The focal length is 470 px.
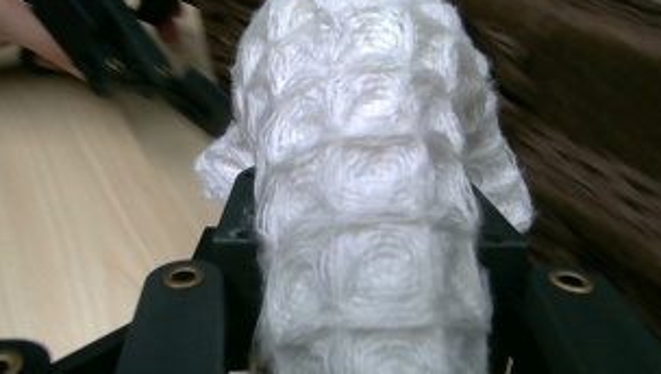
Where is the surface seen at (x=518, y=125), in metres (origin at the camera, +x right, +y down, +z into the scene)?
(0.049, -0.016, 0.127)

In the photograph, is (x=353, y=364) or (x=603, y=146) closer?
(x=353, y=364)

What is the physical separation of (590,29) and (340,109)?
0.207 feet

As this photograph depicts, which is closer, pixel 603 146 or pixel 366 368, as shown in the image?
pixel 366 368

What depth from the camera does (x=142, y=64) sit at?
0.666 feet

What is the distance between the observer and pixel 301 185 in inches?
2.70

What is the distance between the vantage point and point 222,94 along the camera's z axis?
0.23 metres

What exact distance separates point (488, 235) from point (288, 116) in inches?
1.43

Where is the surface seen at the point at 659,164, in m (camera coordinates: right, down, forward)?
(0.072, -0.005, 0.107)

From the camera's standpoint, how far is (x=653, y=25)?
308 millimetres

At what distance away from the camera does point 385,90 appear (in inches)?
2.70

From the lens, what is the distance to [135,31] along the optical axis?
204 millimetres

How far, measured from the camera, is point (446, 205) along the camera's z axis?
66 millimetres

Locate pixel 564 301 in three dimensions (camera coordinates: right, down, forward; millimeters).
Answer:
(31, 15, 66)

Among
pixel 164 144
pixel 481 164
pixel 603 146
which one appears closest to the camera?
pixel 481 164

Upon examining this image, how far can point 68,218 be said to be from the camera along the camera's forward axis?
0.21 m

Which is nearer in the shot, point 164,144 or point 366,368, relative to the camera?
point 366,368

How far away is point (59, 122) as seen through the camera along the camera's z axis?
25.1cm

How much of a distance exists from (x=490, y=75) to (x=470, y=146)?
0.04 metres

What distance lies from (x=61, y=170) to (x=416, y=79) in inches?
8.55

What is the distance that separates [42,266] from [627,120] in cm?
21.3

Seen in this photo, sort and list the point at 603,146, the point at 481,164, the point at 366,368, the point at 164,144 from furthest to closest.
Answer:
the point at 164,144 > the point at 603,146 > the point at 481,164 > the point at 366,368
